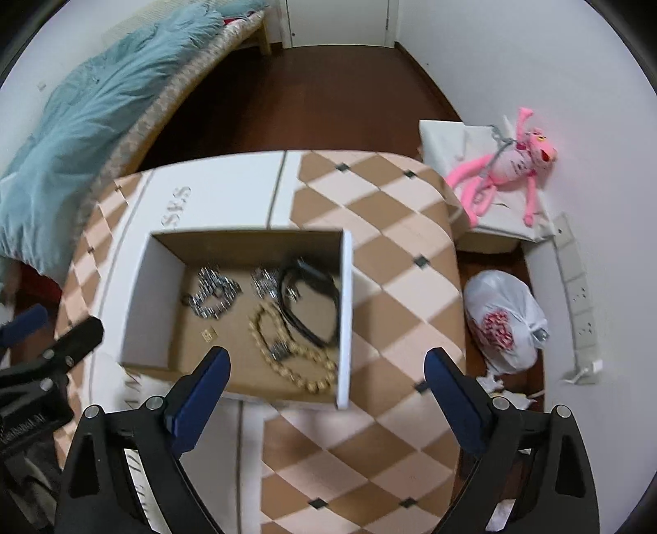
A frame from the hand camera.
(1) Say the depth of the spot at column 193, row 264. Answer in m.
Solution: I'd estimate 0.243 m.
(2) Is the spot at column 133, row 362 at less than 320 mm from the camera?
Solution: yes
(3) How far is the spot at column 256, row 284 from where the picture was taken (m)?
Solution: Estimated at 0.237 m.
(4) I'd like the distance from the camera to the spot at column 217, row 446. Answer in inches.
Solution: The depth is 7.3 in.
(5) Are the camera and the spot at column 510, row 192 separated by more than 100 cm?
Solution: no
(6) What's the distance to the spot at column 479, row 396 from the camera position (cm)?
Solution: Approximately 6.9 cm.
